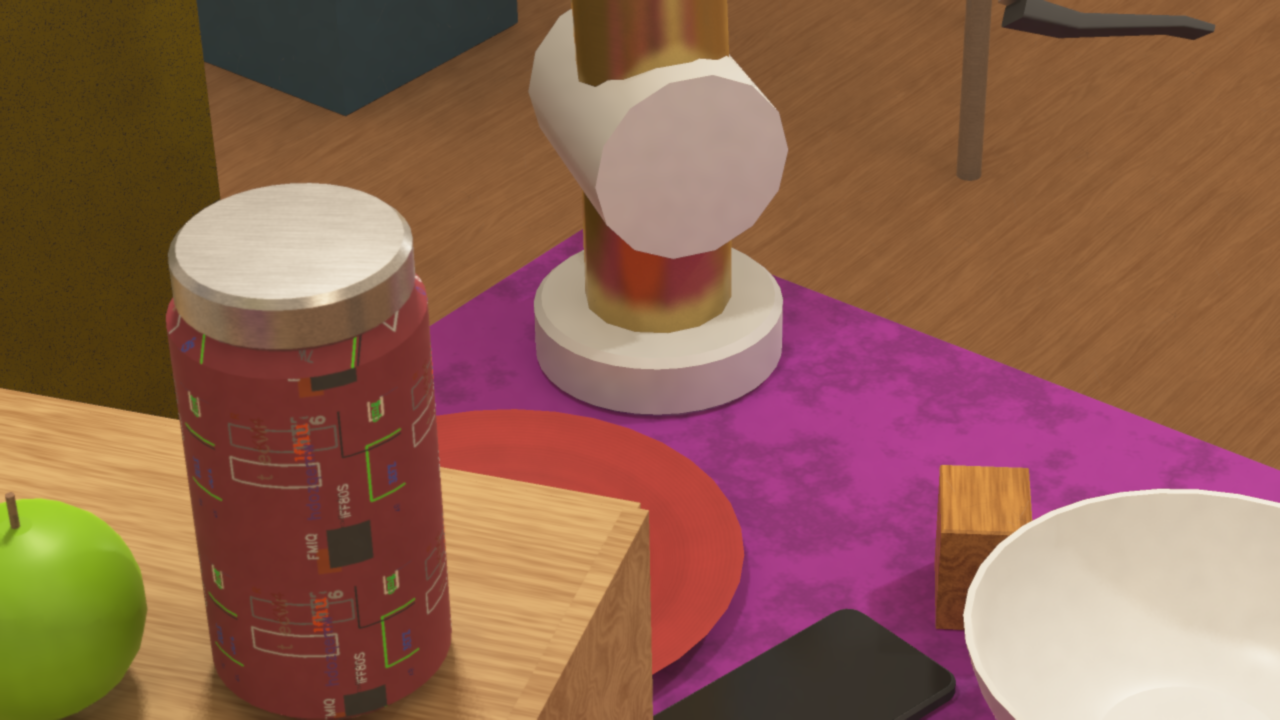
In this photo, of the block at (x=973, y=529) and the jar at (x=311, y=448), the one closer to the camera is the jar.
In terms of distance to the camera, between the spot at (x=423, y=601) and the spot at (x=845, y=416) the larger belongs to the spot at (x=845, y=416).
The spot at (x=645, y=353) lies at roughly 51 inches from the camera.
The range from the camera to the spot at (x=731, y=12) is 129 inches.
When the spot at (x=1202, y=586) and the spot at (x=528, y=657) are compared by camera distance, the farther is the spot at (x=1202, y=586).
The distance from the camera to the spot at (x=771, y=142) is 49 inches.
The block at (x=973, y=529) and the jar at (x=311, y=448) are 21 inches apart.
